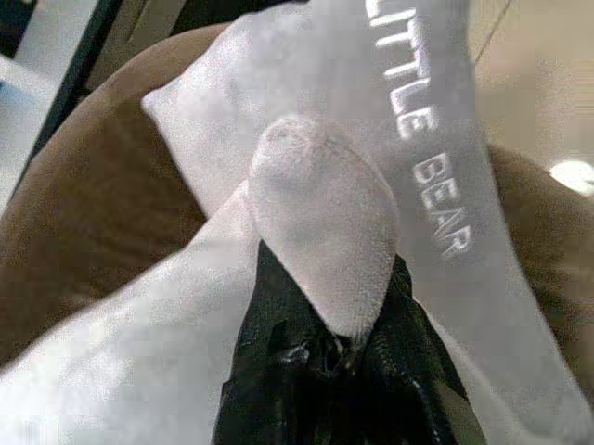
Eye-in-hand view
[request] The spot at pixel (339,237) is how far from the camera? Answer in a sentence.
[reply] The spot at pixel (339,237) sits 2.5 inches from the camera.
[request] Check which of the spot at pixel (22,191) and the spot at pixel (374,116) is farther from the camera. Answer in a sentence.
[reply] Ranking the spot at pixel (22,191) and the spot at pixel (374,116) by depth, the farther comes out as the spot at pixel (22,191).
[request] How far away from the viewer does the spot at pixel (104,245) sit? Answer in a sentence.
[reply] In camera coordinates, the spot at pixel (104,245) has a depth of 18.0 inches.
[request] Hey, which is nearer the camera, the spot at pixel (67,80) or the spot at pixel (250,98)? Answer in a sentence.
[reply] Of the spot at pixel (250,98) and the spot at pixel (67,80), the one nearer the lens is the spot at pixel (250,98).
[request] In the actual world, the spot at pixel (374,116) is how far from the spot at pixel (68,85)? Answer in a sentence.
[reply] Taking depth into account, the spot at pixel (374,116) and the spot at pixel (68,85) are 19.0 inches apart.
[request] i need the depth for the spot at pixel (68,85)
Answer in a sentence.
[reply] The spot at pixel (68,85) has a depth from the camera of 20.4 inches.
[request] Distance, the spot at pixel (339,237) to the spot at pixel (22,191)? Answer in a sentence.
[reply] The vector from the spot at pixel (339,237) to the spot at pixel (22,191) has a length of 21.1 inches.
